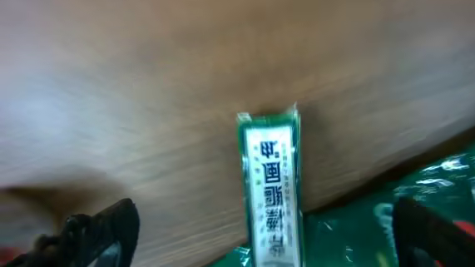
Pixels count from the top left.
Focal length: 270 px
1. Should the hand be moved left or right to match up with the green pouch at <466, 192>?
Right, judging by the image.
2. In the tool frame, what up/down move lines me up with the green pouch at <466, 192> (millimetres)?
The gripper should go 44 mm down.
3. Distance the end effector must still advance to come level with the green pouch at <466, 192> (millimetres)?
About 60 mm, forward only.
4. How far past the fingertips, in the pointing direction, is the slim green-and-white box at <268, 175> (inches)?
Close to 1.5 in.
